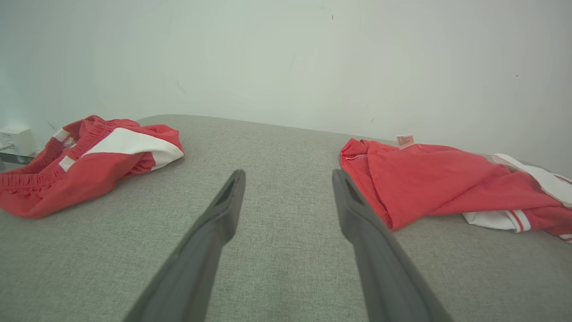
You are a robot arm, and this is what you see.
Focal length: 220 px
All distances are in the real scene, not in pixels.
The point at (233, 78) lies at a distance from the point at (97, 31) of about 0.390 m.
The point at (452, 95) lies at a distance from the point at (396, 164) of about 0.486 m.
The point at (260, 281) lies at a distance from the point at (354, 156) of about 0.249 m.
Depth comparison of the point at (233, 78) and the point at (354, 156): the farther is the point at (233, 78).
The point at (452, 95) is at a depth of 0.609 m.
